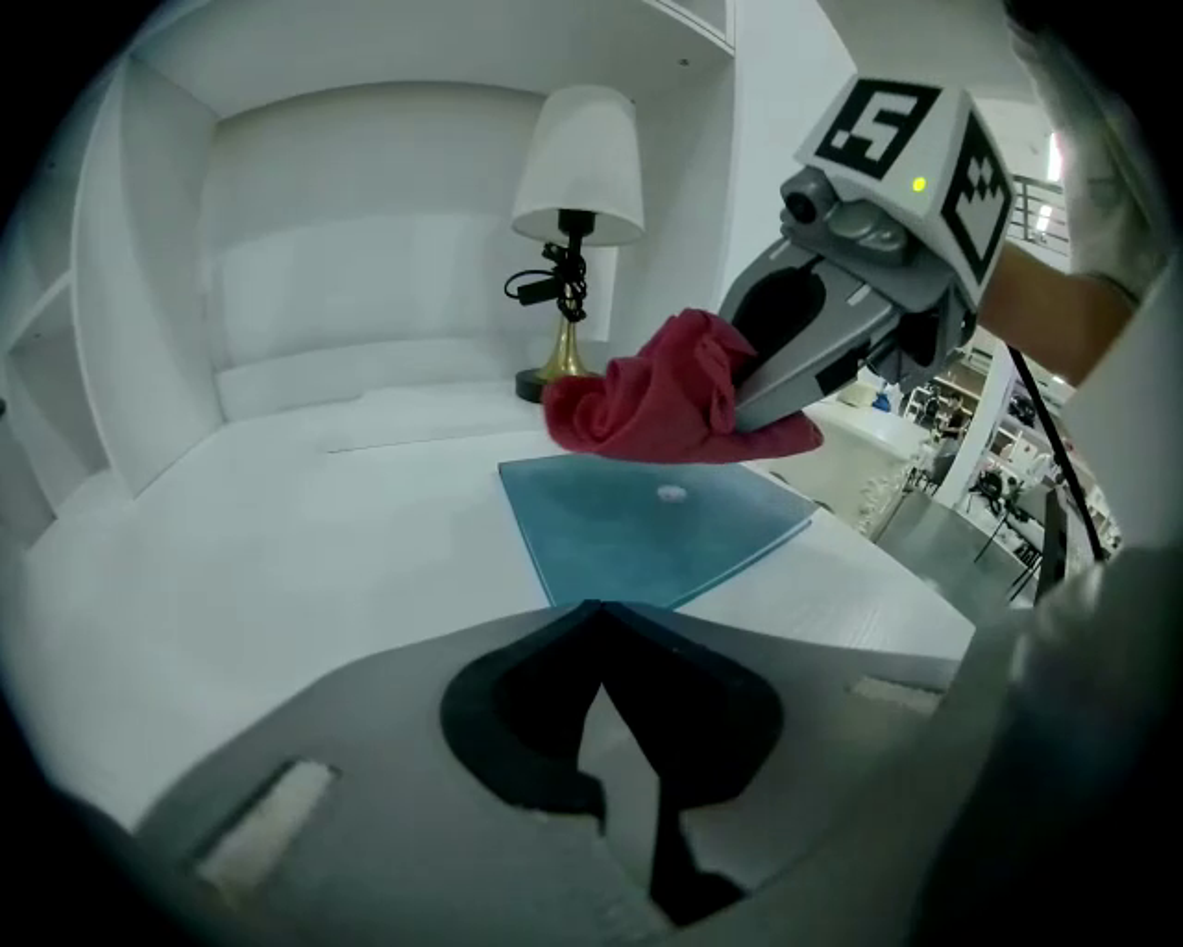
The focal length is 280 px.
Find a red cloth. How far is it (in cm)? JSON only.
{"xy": [662, 405], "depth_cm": 10.8}
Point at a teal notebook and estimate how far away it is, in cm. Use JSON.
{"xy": [614, 531], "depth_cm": 15.3}
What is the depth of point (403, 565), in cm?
11.5
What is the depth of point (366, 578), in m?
0.10
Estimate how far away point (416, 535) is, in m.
0.13
